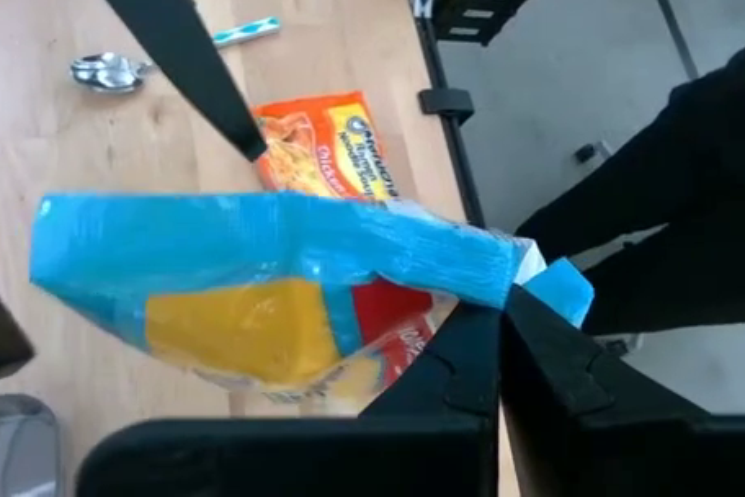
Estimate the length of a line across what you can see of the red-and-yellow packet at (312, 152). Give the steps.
Physical size ≈ 10.4 cm
Edges: (258, 159), (379, 144)
Size in pixels = √((379 − 258)² + (159 − 144)²) = 122 px
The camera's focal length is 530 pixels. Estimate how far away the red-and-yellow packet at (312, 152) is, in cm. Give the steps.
Distance from the camera = focal length × physical size / size in pixels = 530 × 10.4 / 122 = 45.2 cm
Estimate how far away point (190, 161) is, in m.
0.426
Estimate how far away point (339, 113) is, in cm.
47.3
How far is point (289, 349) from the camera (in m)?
0.095
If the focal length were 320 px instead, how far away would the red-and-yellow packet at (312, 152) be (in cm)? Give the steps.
Distance from the camera = focal length × physical size / size in pixels = 320 × 10.4 / 122 = 27.3 cm
